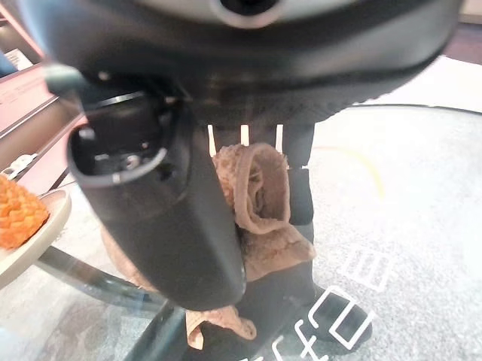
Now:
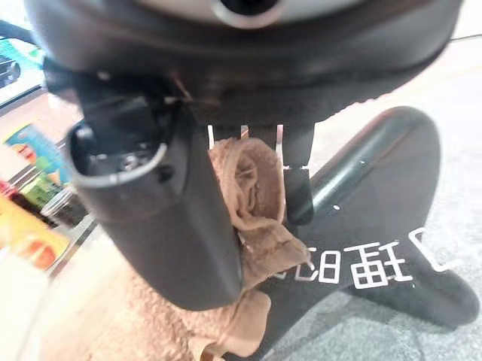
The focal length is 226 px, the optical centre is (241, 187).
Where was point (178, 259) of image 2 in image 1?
on the gripper
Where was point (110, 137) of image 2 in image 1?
on the gripper
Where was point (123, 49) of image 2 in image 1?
on the gripper
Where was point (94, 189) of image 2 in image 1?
on the gripper
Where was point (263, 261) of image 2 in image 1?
moved
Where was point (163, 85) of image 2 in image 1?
on the gripper
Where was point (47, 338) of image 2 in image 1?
out of view
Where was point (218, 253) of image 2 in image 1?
moved
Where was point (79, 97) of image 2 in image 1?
on the gripper
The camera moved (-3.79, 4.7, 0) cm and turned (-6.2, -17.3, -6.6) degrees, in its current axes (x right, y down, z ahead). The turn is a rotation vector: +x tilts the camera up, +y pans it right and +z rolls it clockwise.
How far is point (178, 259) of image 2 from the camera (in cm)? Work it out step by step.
Match in image 1: it moves with the camera, so can't triangulate
Depth ≈ 6.8 cm
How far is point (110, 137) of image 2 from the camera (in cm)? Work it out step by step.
Match in image 1: it moves with the camera, so can't triangulate
Depth ≈ 5.2 cm
